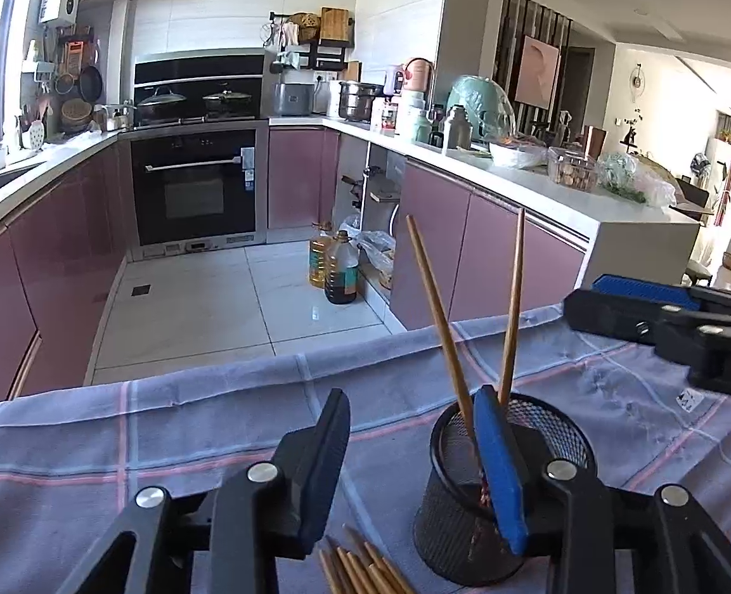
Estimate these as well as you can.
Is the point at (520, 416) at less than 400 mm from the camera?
Yep.
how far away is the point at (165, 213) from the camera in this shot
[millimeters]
2021 mm.
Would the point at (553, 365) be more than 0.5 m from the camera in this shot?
Nope.
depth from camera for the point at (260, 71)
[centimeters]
216.5 cm.
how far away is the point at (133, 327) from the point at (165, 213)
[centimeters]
79.4 cm.
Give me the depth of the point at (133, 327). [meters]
1.524 m.
